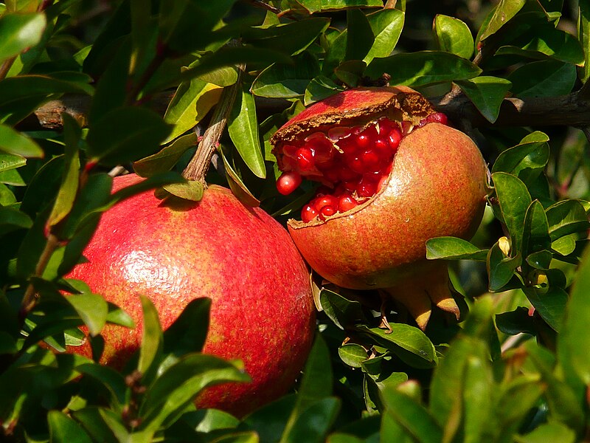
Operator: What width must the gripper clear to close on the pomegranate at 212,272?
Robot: Around 81 mm across.
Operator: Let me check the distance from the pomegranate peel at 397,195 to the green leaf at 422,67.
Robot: Estimated: 59 mm.
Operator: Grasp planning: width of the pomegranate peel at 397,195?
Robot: The pomegranate peel at 397,195: about 73 mm.
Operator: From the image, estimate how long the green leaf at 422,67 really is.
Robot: Probably 41 mm.
